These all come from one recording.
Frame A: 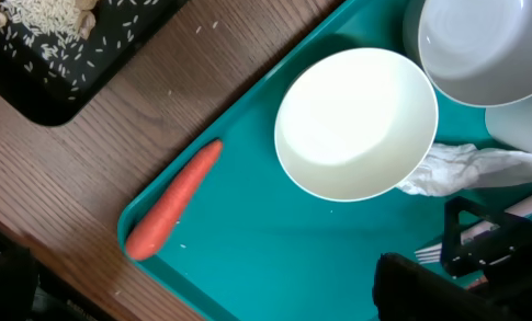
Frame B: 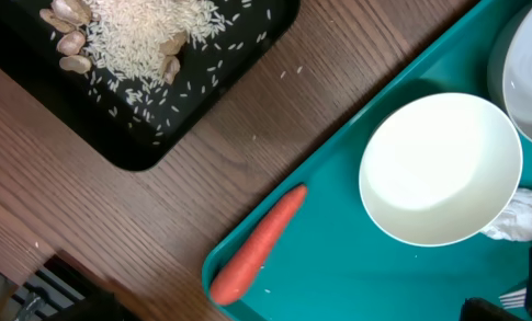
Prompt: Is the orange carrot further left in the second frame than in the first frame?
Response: no

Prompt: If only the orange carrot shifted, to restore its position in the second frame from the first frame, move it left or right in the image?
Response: right

